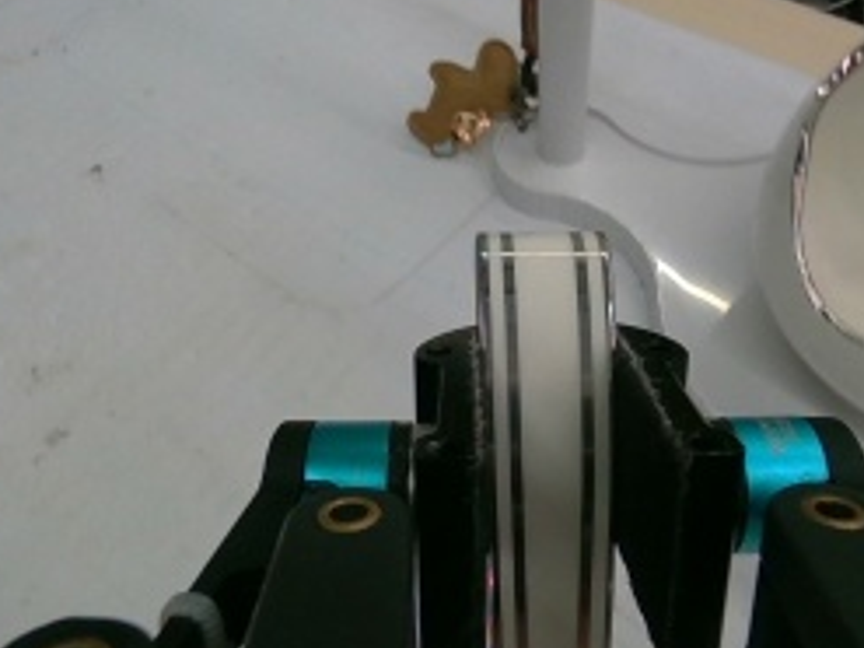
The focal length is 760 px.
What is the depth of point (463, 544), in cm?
7.7
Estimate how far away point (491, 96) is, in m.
0.331
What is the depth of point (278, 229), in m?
0.330
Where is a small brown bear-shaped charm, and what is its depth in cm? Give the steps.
Pixel: (473, 92)
Edge pixels: (437, 64), (489, 121)
Span in pixels = √((489 − 437)² + (121 − 64)²) = 77 px
Actual span ≈ 3.4 cm
Distance = focal length × actual span / span in pixels = 760 × 3.4 / 77 = 33.6 cm
